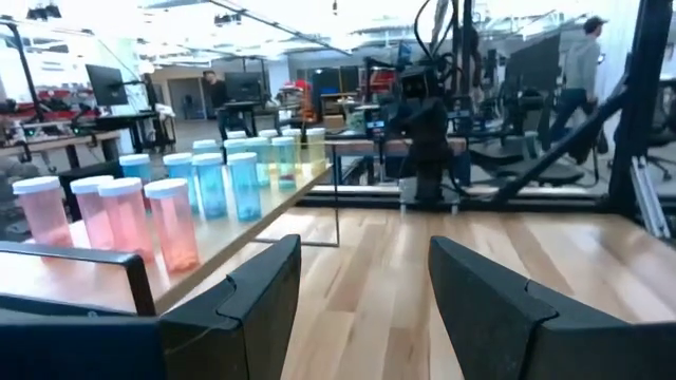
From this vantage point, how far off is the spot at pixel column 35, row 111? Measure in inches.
It's 125.4 inches away.

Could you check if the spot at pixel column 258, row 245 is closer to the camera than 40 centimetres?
no

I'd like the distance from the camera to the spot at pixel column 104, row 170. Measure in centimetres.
291.9 centimetres from the camera.

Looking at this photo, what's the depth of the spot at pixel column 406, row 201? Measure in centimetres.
Maybe 73.6 centimetres.

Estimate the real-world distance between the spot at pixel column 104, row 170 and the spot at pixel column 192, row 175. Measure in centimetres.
Approximately 321.4 centimetres.

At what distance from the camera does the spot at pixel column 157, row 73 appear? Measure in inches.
It's about 179.2 inches away.

